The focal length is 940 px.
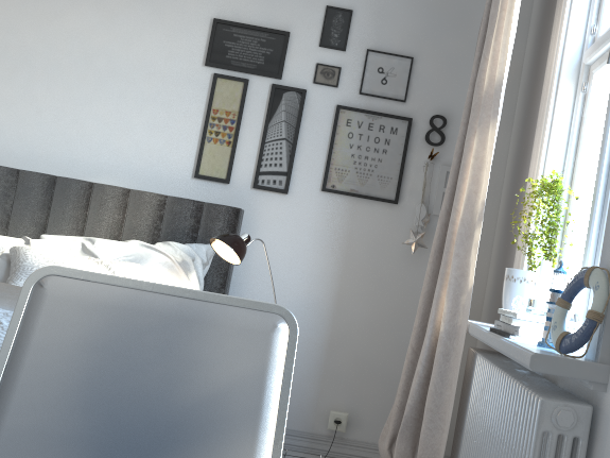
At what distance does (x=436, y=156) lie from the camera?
14.5ft

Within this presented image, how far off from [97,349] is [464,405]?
7.25 feet

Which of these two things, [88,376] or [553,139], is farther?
[553,139]

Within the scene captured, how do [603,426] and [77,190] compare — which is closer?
[603,426]

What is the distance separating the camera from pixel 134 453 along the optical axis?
1396 millimetres

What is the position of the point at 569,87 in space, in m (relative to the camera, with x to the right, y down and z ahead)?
(0.98, -0.52, 3.39)

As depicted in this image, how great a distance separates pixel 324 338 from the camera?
442cm

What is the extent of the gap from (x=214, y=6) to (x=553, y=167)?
76.3 inches

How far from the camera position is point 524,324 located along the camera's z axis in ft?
8.57

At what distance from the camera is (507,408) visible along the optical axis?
8.35 feet

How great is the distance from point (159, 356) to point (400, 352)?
3061 millimetres

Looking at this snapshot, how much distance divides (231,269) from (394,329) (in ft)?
2.64

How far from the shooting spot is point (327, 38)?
4470 mm

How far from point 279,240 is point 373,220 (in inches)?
17.8

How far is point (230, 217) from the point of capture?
4.30m

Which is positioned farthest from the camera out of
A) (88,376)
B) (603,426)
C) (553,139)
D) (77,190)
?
(77,190)

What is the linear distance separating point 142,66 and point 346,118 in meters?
0.99

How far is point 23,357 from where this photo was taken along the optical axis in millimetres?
1437

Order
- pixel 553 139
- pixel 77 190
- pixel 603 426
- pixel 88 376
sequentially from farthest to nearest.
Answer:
pixel 77 190 > pixel 553 139 > pixel 603 426 > pixel 88 376

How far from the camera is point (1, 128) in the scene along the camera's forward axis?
4545 millimetres

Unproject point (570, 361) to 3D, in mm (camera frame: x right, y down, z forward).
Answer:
(611, 306, 2129)

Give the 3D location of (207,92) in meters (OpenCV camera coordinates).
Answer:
(-0.46, -0.64, 4.50)

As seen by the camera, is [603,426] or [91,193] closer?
[603,426]
